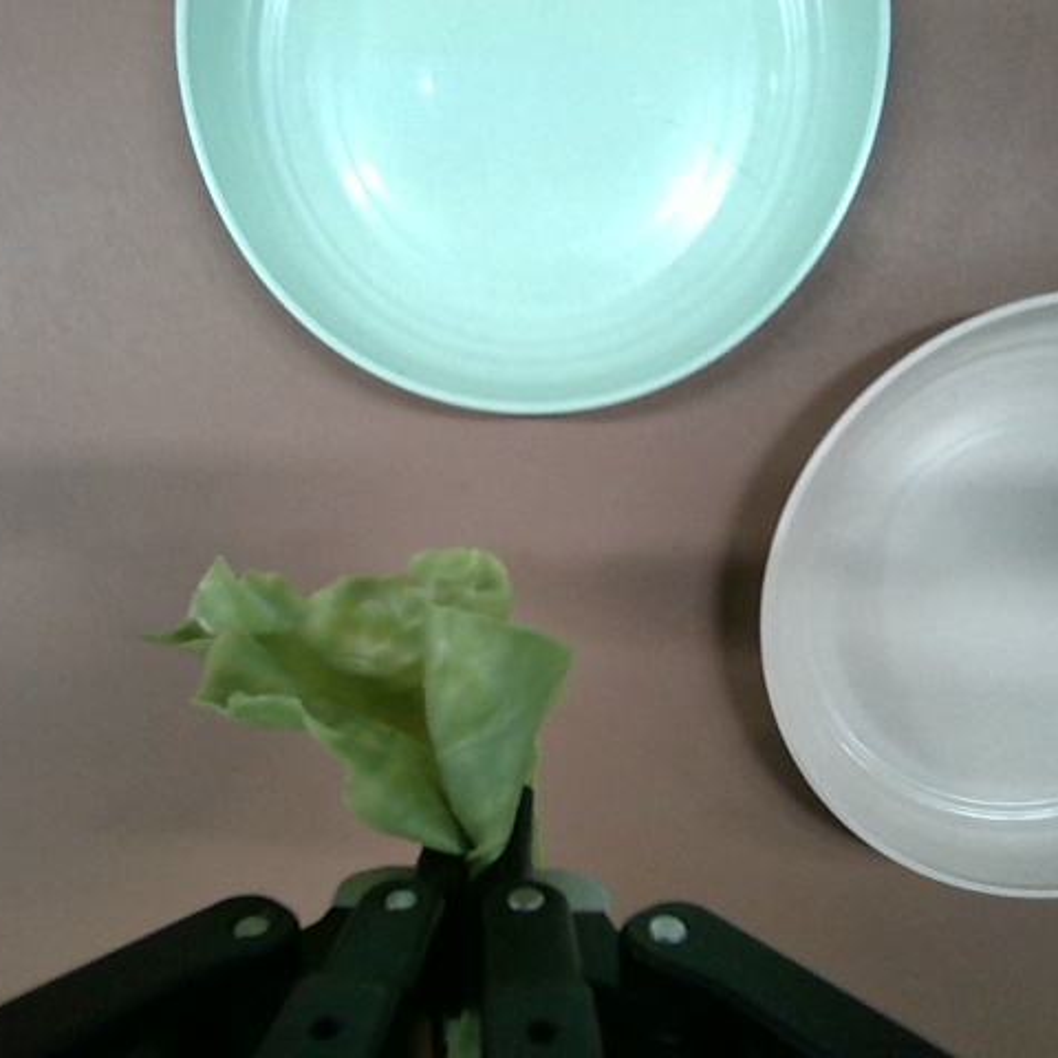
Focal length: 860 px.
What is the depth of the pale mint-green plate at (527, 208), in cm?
24.3
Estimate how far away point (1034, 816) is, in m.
0.296
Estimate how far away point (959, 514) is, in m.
0.278
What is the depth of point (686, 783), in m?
0.304
